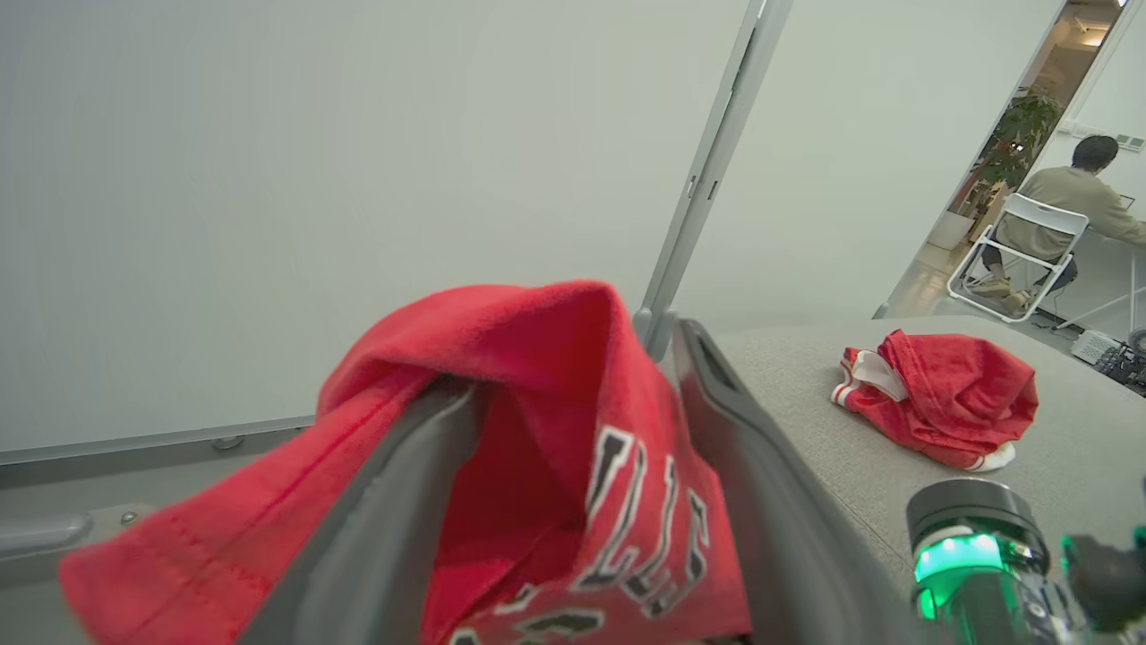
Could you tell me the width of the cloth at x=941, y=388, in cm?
Somewhere near 11.7 cm.

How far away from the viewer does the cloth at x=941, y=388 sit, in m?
Close to 0.390 m.

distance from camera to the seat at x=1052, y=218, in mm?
2150 mm or so.

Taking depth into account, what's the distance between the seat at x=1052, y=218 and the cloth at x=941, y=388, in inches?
About 111.3 in apart.

